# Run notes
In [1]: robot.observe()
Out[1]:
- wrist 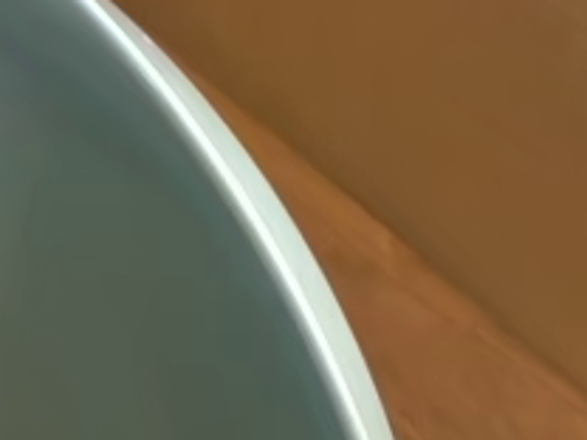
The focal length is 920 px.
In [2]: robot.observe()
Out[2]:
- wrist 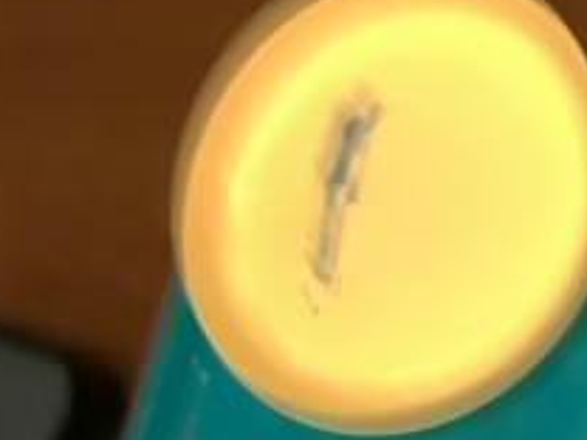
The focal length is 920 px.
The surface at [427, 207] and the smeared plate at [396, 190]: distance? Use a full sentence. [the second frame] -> A string stretched from the surface at [427, 207] to the smeared plate at [396, 190] would measure 0.017 m.
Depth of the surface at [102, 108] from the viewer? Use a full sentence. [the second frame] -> The camera is separated from the surface at [102, 108] by 0.493 m.
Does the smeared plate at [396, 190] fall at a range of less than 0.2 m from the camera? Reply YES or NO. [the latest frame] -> NO.
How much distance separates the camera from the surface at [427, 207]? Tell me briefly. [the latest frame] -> The depth of the surface at [427, 207] is 0.366 m.
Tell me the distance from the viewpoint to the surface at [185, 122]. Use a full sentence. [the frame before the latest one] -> The surface at [185, 122] has a depth from the camera of 0.094 m.
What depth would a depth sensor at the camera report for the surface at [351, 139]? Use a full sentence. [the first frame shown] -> The camera's distance to the surface at [351, 139] comes out to 0.669 m.
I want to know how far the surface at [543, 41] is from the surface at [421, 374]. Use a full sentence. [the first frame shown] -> The real-world distance between the surface at [543, 41] and the surface at [421, 374] is approximately 0.224 m.
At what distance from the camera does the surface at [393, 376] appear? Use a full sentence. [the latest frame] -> The surface at [393, 376] has a depth from the camera of 0.349 m.
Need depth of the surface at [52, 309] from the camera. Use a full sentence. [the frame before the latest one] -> The z-distance from the camera to the surface at [52, 309] is 0.113 m.
